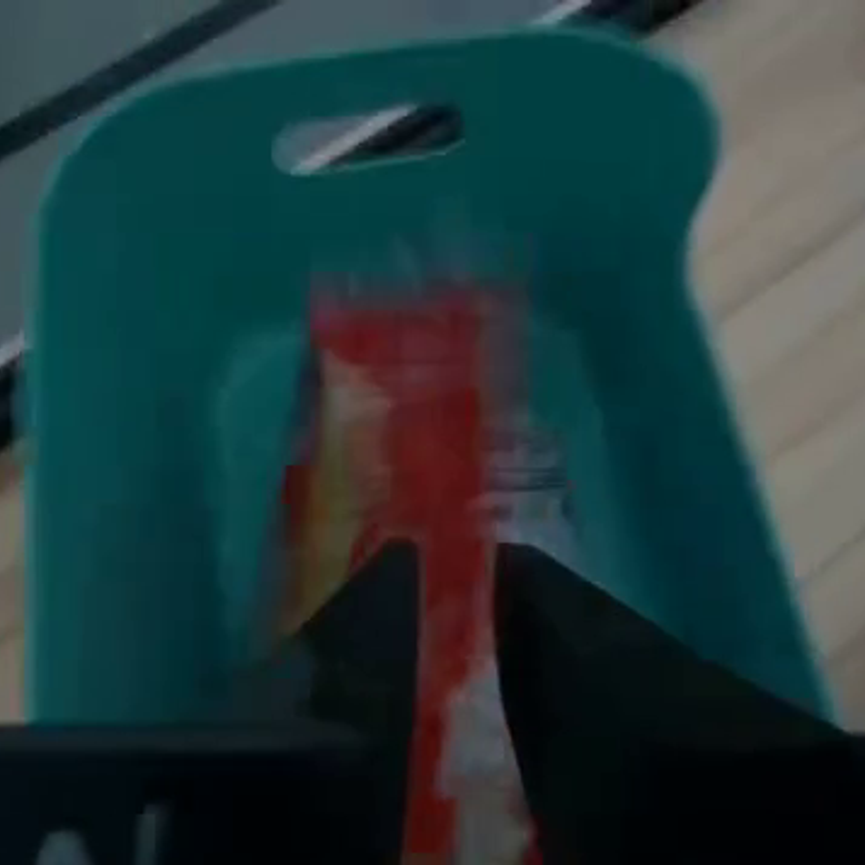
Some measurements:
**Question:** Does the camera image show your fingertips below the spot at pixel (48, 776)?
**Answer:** no

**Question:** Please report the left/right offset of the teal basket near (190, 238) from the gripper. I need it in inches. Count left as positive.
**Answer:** 2.9

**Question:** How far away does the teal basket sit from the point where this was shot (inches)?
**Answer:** 9.4

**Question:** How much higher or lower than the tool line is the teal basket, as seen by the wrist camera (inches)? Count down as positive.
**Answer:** -1.3

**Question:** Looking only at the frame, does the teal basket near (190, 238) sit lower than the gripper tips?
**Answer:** no

